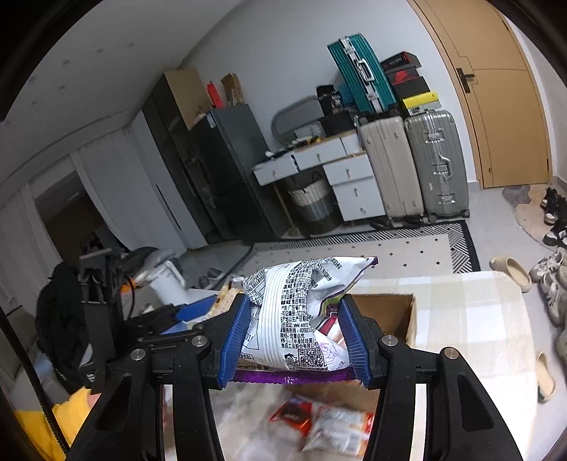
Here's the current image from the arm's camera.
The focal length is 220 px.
[request] What's the camera depth reading for the open cardboard box located at 390,312?
[reply] The camera is separated from the open cardboard box located at 390,312 by 1.1 feet.
[request] Q: distance between the open cardboard box located at 390,312 and the pale checked cloth located at 471,309?
[reply] The actual distance between the open cardboard box located at 390,312 and the pale checked cloth located at 471,309 is close to 0.6 feet.
[request] What's the z-distance of the point at 174,171 from the camera?
[reply] The distance between the lens and the point at 174,171 is 9.3 feet.
[request] How far off is the pale checked cloth located at 471,309 from whoever took this picture?
[reply] The range from the camera to the pale checked cloth located at 471,309 is 1.0 feet.
[request] Quick one: depth of the point at 414,361?
[reply] The z-distance from the camera to the point at 414,361 is 0.2 feet.
